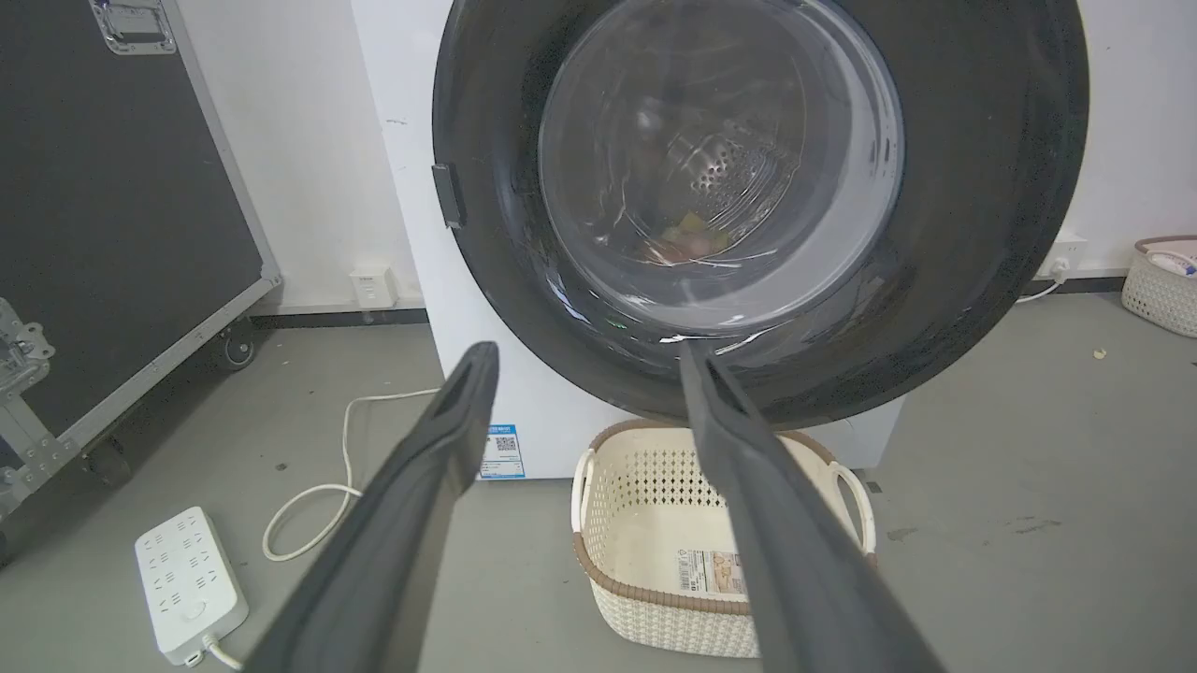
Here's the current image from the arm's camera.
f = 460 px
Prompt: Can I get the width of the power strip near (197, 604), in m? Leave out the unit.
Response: 0.108

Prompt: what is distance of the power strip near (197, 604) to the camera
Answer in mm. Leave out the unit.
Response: 563

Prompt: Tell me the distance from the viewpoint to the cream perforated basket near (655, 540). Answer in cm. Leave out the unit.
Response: 63.1

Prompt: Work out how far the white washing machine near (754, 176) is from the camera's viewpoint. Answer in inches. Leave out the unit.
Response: 19.5

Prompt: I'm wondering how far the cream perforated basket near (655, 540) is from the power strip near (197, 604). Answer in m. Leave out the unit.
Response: 0.603

